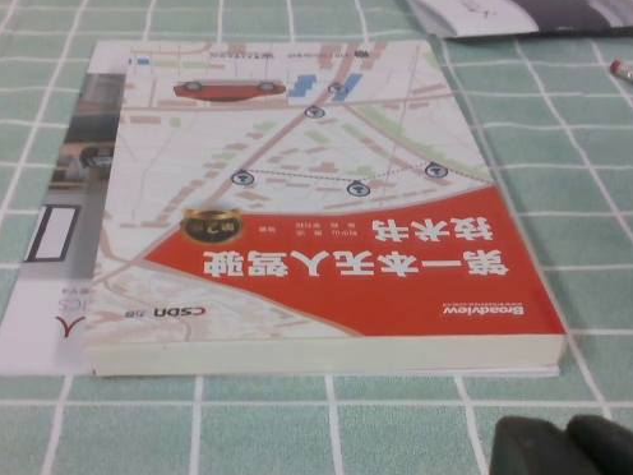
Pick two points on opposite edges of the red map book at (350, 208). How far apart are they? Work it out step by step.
True size ~ 18.1 cm
Endpoints: (105, 212), (507, 206)
Size in pixels = sqrt((507 - 105)**2 + (212 - 206)**2) = 402 px
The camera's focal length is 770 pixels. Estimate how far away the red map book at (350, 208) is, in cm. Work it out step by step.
Distance from the camera = focal length * true size / size in pixels = 770 * 18.1 / 402 = 34.7 cm
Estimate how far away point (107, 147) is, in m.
0.417
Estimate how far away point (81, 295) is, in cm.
33.5
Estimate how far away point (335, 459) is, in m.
0.270
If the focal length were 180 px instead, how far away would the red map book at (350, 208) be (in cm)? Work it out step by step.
Distance from the camera = focal length * true size / size in pixels = 180 * 18.1 / 402 = 8.1 cm
